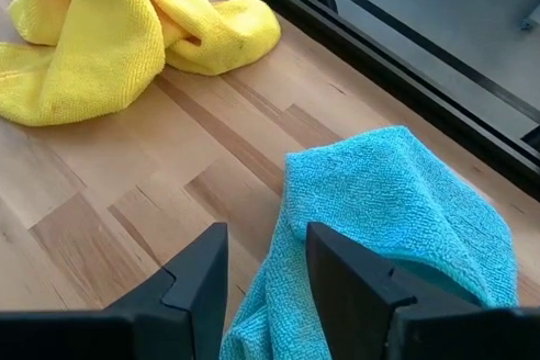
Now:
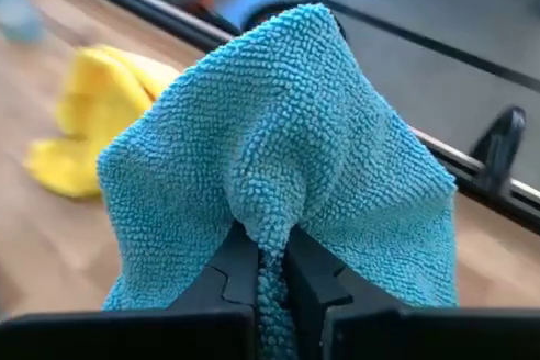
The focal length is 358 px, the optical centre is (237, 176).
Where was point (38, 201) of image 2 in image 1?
out of view
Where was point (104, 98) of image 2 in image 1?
out of view
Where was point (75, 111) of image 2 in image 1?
[43, 9]
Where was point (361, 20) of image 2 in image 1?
[355, 2]
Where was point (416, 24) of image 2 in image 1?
[408, 17]
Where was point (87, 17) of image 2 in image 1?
out of view
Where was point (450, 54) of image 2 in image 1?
[435, 53]
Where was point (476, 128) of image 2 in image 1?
hidden
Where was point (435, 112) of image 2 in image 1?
hidden
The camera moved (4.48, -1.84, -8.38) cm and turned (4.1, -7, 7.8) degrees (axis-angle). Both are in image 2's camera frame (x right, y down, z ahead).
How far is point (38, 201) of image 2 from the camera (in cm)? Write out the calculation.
Same point in image 1: out of view, so can't triangulate
Estimated depth ≈ 35.8 cm
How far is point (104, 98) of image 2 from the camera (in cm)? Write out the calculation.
Same point in image 1: out of view, so can't triangulate
Estimated depth ≈ 35.5 cm
